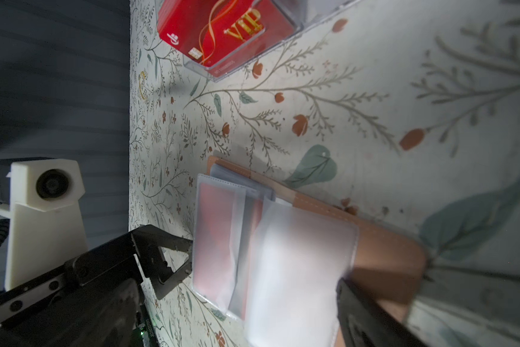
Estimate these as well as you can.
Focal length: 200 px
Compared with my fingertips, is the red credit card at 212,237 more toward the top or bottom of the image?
Top.
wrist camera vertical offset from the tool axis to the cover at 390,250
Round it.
Up by 1 in.
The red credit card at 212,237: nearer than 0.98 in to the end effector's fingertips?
No.
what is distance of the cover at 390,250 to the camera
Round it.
3 in.
